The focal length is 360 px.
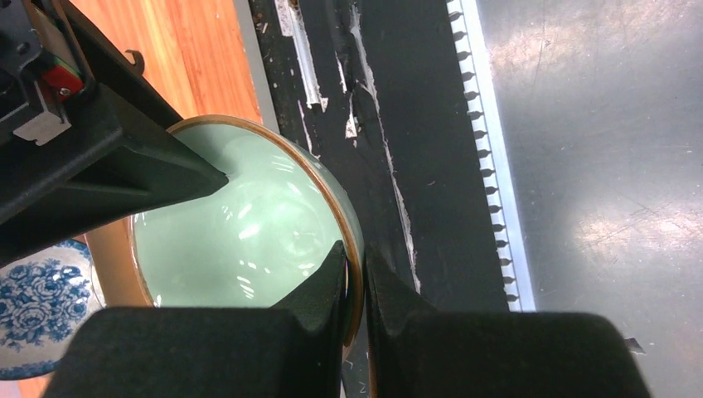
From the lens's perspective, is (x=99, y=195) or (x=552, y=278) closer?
(x=99, y=195)

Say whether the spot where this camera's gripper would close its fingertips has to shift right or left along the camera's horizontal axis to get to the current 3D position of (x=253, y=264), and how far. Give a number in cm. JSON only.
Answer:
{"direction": "left", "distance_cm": 4.9}

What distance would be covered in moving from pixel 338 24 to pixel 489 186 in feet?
0.457

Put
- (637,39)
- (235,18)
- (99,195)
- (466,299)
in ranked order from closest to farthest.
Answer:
(99,195), (637,39), (466,299), (235,18)

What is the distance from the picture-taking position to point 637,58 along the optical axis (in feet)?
0.530

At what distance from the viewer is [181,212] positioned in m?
0.172

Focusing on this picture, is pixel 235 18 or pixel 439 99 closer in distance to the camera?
pixel 439 99

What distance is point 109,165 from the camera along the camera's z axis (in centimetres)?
11.8

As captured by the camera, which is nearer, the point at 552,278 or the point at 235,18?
the point at 552,278

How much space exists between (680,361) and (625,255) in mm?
56

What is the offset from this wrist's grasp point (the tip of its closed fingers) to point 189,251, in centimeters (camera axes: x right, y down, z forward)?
(-8.1, 0.5, 2.4)

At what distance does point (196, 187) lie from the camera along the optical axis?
0.510 ft

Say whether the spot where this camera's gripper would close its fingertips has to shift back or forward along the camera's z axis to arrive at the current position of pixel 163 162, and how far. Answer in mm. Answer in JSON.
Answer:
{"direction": "back", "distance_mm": 20}

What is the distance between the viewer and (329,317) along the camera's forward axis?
0.071m

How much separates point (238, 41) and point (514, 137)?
0.211 m

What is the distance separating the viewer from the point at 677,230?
165mm

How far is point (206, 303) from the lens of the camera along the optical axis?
17.2 cm

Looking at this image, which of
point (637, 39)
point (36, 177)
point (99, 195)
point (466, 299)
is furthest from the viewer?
point (466, 299)

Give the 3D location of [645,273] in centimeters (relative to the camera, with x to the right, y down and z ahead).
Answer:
(14.1, 3.5, 17.3)

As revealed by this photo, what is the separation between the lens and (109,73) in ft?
0.424

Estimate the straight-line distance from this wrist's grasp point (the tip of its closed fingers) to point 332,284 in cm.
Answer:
5.5

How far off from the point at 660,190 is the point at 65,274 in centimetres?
47.4

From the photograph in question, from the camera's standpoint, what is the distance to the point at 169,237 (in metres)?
0.171

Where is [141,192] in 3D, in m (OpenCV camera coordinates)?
(-0.083, -0.004, 0.137)

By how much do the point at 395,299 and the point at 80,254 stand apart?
37.5 centimetres

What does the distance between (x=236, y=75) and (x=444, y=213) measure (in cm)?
19.0

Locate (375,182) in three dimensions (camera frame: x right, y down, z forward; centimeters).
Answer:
(1.1, -1.3, 23.6)
